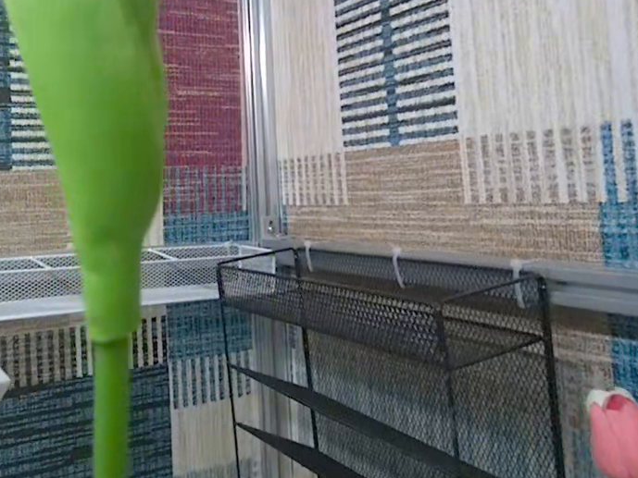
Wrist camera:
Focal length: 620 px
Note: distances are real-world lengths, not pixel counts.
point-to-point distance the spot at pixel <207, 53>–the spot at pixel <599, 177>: 49.1 cm.
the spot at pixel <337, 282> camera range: 79.7 cm.
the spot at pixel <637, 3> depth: 57.5 cm.
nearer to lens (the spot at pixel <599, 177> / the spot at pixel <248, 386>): The spot at pixel <599, 177>.
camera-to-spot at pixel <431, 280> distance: 69.9 cm.
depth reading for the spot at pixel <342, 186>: 82.9 cm.
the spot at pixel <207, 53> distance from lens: 87.3 cm.
